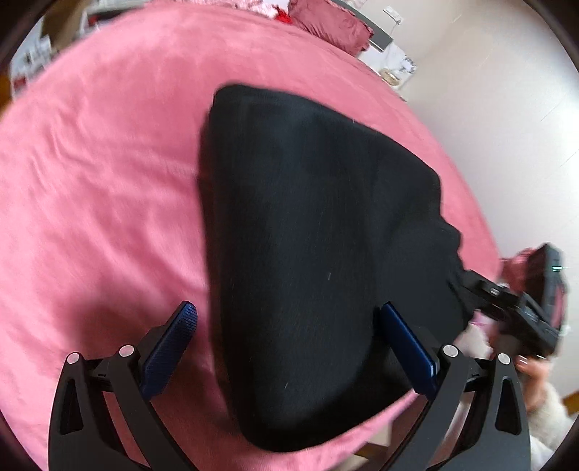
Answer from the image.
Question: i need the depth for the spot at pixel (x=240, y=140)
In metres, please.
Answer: roughly 0.113 metres

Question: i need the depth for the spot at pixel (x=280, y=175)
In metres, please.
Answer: roughly 0.108 metres

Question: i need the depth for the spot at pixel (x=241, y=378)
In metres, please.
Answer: roughly 0.086 metres

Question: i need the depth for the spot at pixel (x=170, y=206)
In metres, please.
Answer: roughly 0.118 metres

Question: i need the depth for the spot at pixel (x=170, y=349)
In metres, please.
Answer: roughly 0.074 metres

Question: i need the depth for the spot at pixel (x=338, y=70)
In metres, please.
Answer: roughly 0.516 metres

